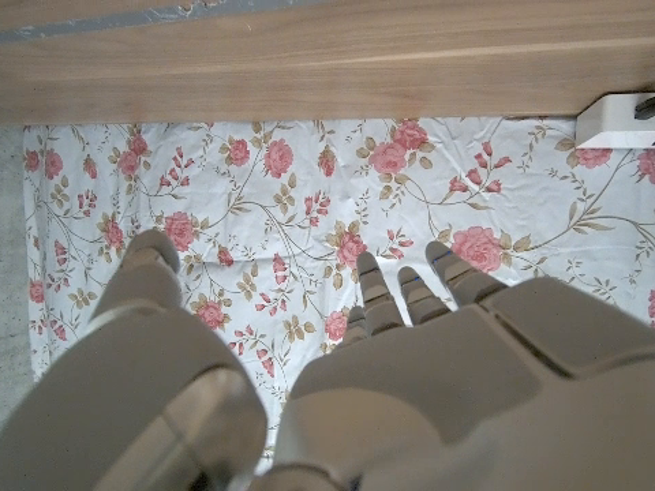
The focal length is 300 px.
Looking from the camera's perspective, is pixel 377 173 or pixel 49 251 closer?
pixel 377 173

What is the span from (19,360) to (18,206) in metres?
0.385

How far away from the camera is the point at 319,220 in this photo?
54.9 cm

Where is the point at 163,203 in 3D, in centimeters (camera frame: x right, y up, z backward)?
(-35.0, 8.1, -67.6)

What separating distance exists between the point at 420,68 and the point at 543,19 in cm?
12.3

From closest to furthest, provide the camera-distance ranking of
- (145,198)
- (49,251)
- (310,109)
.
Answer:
(310,109) < (145,198) < (49,251)

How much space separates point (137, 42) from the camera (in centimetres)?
36.2

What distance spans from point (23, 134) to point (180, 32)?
0.748 meters

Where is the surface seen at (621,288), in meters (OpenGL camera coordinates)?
(0.412, -0.056, -0.401)

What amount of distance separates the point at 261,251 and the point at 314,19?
39.2cm

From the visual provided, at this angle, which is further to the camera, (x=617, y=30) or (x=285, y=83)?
(x=285, y=83)

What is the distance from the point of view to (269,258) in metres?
0.598

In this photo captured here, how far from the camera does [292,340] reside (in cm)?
58.6

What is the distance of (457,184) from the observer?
0.471 m

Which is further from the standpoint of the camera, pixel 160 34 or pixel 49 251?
pixel 49 251

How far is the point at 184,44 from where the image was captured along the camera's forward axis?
1.164 ft

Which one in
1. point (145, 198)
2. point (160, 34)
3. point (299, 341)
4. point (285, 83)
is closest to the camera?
point (160, 34)

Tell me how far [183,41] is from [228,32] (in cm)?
6.3

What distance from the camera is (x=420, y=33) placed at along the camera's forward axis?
293 millimetres

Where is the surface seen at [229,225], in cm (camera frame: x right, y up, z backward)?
(-19.4, 3.6, -62.6)

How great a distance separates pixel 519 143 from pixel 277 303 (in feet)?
1.577

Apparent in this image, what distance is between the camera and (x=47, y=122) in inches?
27.74

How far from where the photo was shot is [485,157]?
459mm
